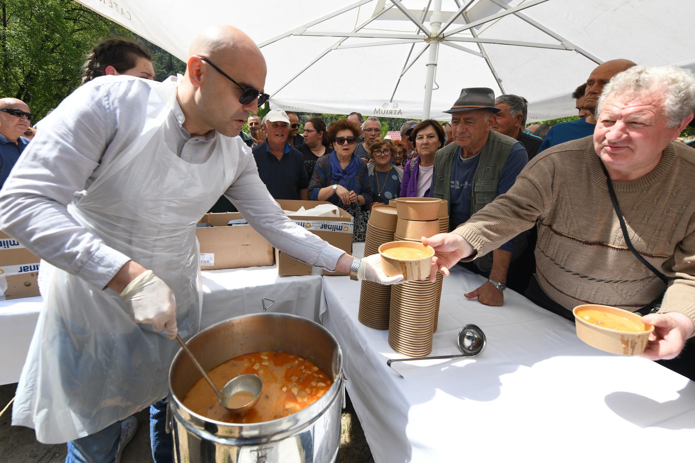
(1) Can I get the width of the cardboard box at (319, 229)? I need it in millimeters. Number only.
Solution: 368
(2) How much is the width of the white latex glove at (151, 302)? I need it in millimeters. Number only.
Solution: 105
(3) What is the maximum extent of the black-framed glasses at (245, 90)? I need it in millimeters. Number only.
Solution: 196
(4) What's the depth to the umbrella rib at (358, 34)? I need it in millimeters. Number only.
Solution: 2619
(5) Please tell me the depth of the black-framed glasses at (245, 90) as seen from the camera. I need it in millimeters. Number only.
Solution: 933
